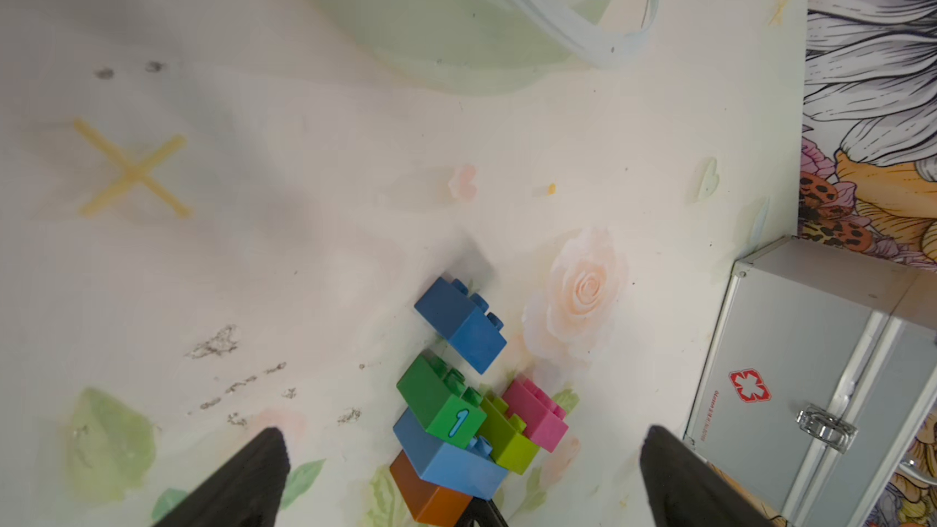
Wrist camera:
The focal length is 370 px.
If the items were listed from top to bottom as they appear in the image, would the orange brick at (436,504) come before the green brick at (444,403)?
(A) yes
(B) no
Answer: B
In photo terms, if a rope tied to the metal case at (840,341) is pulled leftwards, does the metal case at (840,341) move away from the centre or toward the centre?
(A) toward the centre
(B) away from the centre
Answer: A
